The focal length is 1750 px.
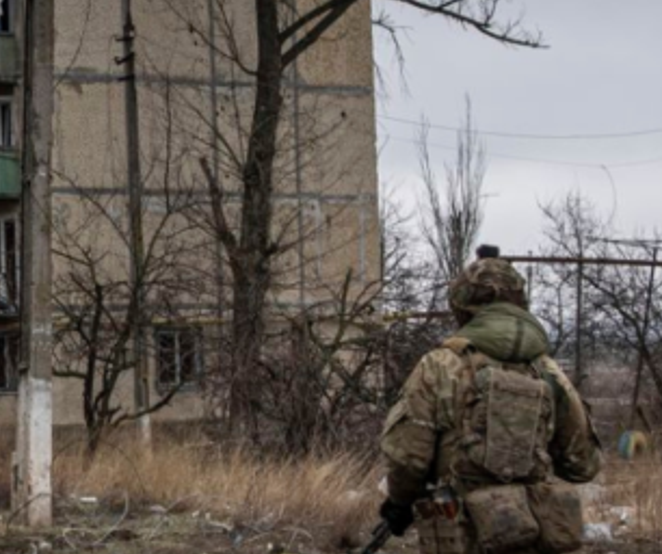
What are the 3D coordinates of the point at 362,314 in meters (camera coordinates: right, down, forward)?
(0.35, 0.42, 19.37)

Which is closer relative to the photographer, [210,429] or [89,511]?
[89,511]

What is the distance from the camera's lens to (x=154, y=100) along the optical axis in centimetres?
3915

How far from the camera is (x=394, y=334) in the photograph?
19158 millimetres

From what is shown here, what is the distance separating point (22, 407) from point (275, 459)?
134 inches

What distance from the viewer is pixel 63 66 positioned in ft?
129

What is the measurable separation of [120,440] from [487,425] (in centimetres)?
1650

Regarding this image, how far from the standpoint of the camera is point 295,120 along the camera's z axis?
3814cm

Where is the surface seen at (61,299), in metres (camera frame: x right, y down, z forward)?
(-3.66, 0.32, 24.32)

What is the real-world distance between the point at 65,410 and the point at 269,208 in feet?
53.0

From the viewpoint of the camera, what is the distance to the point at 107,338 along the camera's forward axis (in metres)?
21.2

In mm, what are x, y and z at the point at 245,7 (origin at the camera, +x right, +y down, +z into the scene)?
(-1930, -6152, 40658)

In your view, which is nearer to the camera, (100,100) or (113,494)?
(113,494)

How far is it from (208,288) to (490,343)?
55.6 feet

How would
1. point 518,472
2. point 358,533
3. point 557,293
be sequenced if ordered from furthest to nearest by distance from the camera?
point 557,293, point 358,533, point 518,472

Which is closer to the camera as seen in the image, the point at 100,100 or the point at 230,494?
the point at 230,494

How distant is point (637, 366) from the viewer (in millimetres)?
30793

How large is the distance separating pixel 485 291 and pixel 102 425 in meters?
14.1

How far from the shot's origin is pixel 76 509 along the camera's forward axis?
1618 cm

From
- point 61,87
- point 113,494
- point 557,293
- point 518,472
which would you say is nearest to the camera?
point 518,472

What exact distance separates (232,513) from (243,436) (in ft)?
11.6

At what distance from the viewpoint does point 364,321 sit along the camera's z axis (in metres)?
19.3

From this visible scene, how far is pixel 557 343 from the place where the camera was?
100 feet
